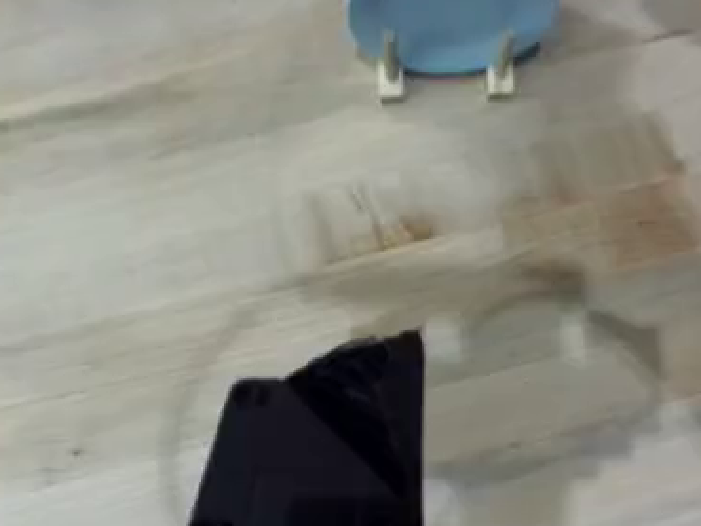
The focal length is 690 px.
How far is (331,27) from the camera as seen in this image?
0.454 m

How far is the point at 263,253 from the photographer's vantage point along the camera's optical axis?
0.446m

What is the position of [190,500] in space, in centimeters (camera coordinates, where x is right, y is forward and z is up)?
(-9.8, 43.7, -14.8)

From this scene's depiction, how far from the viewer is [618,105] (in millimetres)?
434

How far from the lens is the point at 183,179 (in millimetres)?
454

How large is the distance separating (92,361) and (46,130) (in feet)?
0.489

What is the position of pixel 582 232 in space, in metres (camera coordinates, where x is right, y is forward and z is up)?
(0.148, 0.429, 0.020)

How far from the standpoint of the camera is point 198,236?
0.450 m

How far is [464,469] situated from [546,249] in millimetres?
149

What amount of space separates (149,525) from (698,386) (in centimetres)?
35.5

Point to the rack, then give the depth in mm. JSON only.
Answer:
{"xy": [390, 80], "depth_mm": 437}

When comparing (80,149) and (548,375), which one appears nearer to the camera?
(548,375)

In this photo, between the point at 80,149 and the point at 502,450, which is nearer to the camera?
the point at 502,450

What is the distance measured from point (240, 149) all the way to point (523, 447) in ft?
0.853

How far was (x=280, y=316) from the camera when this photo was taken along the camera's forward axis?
0.442 meters

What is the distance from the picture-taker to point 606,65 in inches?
17.18

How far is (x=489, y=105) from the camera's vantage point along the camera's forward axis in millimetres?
441

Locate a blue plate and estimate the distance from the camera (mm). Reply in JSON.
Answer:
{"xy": [454, 6], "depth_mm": 378}
